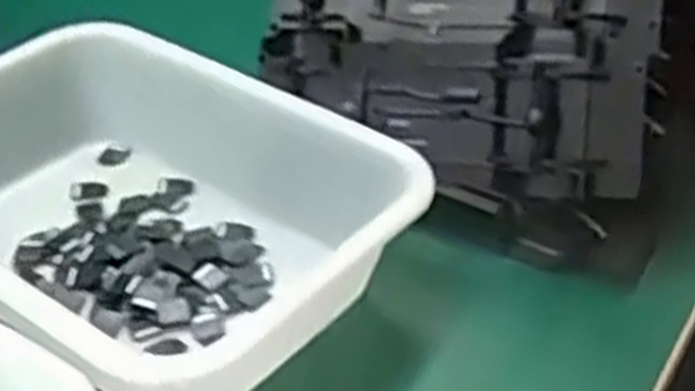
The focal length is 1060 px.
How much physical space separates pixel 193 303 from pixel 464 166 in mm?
148

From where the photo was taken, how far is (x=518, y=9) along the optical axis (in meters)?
0.518

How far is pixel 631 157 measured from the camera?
49.4 cm

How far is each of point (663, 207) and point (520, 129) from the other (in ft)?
0.297

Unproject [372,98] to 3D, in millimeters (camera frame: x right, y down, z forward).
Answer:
(12, -48, 530)

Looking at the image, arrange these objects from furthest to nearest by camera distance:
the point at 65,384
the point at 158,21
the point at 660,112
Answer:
the point at 158,21, the point at 660,112, the point at 65,384

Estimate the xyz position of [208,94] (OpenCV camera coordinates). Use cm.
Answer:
(-7.1, -5.2, 54.2)

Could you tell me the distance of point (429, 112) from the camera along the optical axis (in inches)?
20.49

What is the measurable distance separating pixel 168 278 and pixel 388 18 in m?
0.174

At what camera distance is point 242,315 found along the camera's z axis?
481 mm

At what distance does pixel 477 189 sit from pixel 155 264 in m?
0.163

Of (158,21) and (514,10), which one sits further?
(158,21)

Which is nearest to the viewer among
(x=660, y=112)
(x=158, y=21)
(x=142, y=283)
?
(x=142, y=283)

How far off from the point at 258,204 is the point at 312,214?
31 mm

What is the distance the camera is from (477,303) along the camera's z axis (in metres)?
0.511

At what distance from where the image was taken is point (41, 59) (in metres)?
0.547

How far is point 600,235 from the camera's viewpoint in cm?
51.8

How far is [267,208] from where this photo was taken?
551mm

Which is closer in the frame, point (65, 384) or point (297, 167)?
point (65, 384)

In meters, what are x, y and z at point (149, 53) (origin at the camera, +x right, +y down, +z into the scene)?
(-0.104, -0.075, 0.555)

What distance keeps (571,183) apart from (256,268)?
15.4 cm

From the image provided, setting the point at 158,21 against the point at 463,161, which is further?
the point at 158,21

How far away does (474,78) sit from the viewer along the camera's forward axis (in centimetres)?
50.3
